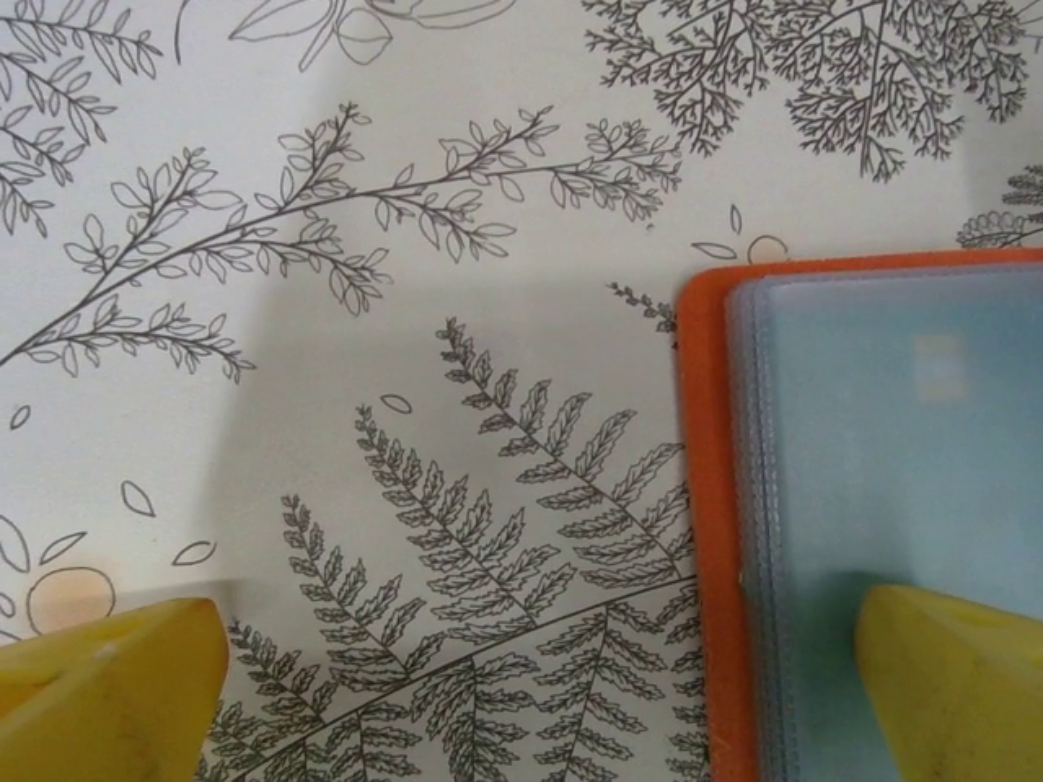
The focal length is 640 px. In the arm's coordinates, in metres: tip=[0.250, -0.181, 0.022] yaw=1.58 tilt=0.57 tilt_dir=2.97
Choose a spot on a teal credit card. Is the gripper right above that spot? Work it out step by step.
Teal credit card: pixel (888, 390)
Where the gripper would land: (533, 611)
Error right in the picture ≈ 0.054 m
Error up in the picture ≈ 0.034 m
Picture right, in the arm's axes = (cos(yaw), sin(yaw)) = (cos(1.58), sin(1.58)) = (-0.009, 1.000)
Picture up, in the arm's axes = (-sin(yaw), cos(yaw)) = (-1.000, -0.009)
Move = error right × picture right + error up × picture up = 0.054 × (-0.009, 1.000) + 0.034 × (-1.000, -0.009) = (-0.034, 0.054) m
Target = tip + move = (0.250, -0.181) + (-0.034, 0.054) = (0.216, -0.127) m
Distance to move = √((-0.034)² + 0.054²) = 0.064 m
Lined up (within 0.02 m)? 0.064 ≥ 0.02, so no
